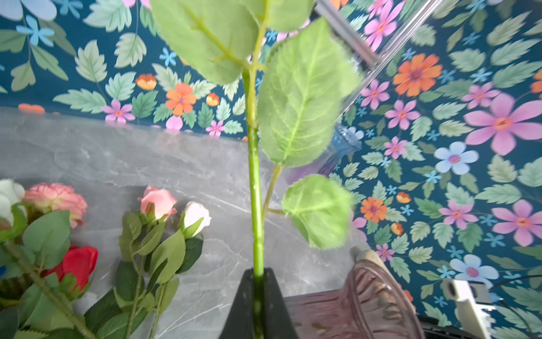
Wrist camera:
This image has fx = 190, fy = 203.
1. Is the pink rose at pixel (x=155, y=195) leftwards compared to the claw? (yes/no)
yes
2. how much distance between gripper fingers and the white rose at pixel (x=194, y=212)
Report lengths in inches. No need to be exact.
11
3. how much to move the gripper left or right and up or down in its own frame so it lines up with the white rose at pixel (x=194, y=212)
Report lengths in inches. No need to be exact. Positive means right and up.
(-4, -5)
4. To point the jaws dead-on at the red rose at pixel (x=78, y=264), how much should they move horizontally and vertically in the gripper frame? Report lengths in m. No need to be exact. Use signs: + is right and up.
(-0.21, -0.10)
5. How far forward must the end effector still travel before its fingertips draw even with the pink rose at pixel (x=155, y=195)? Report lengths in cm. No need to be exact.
21
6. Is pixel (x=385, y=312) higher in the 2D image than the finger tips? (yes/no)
no
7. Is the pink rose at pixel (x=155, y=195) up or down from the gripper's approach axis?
down
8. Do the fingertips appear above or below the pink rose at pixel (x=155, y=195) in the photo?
below
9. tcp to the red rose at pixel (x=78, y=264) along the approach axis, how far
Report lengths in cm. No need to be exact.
9
